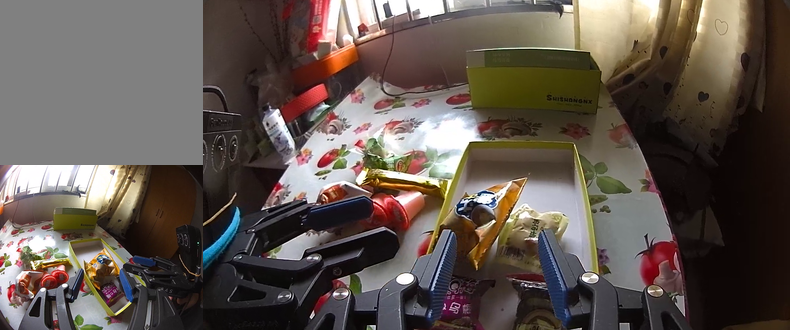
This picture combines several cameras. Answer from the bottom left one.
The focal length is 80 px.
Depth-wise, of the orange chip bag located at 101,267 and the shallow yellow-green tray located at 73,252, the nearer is the orange chip bag.
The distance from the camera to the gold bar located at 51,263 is 0.184 meters.
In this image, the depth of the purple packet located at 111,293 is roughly 0.169 meters.
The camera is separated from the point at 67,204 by 0.551 meters.
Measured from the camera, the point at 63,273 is 0.174 meters away.
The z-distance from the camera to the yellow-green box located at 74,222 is 0.415 meters.
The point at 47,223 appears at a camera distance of 0.425 meters.
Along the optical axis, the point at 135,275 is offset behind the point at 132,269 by 0.111 meters.
